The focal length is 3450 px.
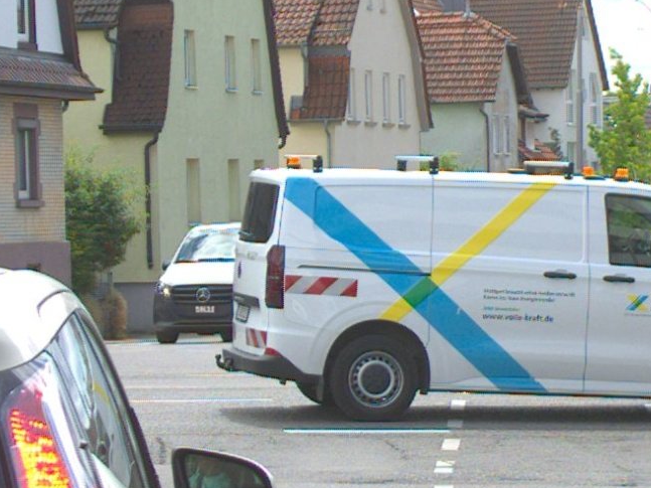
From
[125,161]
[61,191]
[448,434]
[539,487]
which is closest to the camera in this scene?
[539,487]

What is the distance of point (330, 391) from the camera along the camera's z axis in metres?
26.7

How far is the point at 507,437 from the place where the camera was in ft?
84.1

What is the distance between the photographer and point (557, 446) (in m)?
25.1

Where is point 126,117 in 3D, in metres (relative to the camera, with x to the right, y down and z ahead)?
(-4.36, -2.74, 75.29)

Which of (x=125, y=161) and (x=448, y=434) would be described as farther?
(x=125, y=161)

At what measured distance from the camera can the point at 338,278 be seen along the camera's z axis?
2661 cm

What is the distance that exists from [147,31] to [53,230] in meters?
9.62

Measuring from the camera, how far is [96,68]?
6859 centimetres

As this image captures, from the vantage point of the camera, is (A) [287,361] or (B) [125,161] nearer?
(A) [287,361]

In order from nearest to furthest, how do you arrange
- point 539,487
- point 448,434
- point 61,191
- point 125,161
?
point 539,487 < point 448,434 < point 61,191 < point 125,161

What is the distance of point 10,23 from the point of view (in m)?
64.8

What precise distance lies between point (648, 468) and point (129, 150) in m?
52.7

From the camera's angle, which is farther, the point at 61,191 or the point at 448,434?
the point at 61,191

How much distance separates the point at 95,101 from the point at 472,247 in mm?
43042

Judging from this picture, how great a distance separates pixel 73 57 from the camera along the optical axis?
222 feet

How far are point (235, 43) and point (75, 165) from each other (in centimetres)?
1093

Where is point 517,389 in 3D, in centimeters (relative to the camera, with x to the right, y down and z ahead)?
(150, 114, 2694)

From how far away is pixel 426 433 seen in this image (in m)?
25.8

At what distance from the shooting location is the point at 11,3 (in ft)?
213

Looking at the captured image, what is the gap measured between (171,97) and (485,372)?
4862 cm

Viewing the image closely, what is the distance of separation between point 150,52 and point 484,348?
4901 cm

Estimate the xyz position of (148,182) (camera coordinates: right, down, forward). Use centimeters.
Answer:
(-367, -126, 7141)
